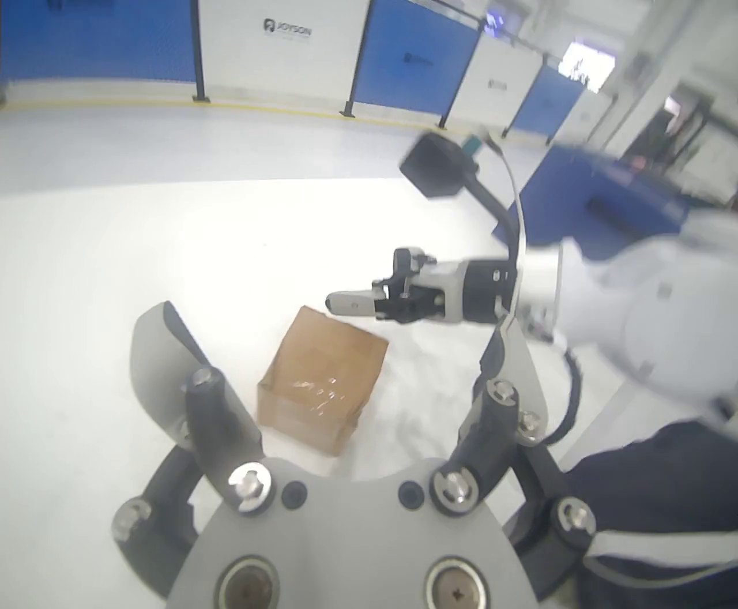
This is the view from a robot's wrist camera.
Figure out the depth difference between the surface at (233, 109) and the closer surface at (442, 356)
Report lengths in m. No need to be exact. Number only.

2.0

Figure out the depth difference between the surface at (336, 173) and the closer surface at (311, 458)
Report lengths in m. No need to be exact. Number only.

1.8

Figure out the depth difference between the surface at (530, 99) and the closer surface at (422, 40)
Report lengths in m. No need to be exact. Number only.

1.0

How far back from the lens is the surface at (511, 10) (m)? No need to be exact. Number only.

2.9

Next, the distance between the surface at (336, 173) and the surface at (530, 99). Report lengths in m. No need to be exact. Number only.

3.4

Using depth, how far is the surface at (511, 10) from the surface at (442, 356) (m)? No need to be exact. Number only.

4.7

